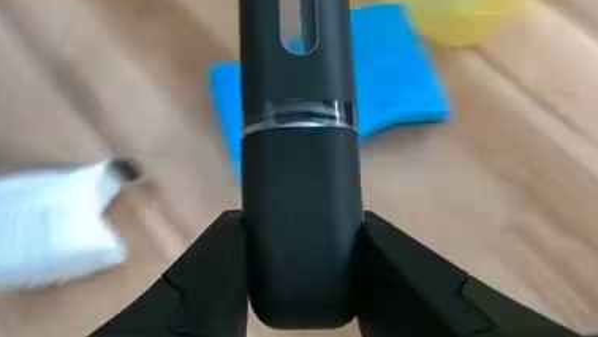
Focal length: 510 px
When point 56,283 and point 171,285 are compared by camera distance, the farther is point 56,283.
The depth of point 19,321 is 245 mm.
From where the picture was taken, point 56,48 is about 288 mm away.
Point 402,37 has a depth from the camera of 258 mm.
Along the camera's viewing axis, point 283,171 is 103 mm out.
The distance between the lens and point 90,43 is 287 mm.
